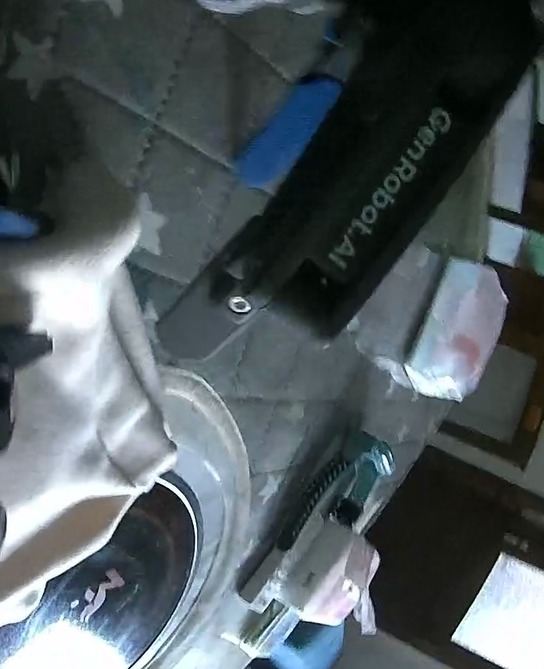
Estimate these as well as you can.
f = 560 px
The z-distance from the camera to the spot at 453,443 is 2.528m.
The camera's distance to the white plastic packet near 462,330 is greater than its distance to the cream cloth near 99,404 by 0.321m.
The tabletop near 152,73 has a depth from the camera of 0.192m.
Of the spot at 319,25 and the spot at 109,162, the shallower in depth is the spot at 109,162.
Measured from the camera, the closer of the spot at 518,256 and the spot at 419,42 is the spot at 419,42.
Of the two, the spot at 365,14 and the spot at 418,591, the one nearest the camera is the spot at 365,14.
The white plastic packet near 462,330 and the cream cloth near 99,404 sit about 0.408m from each other.
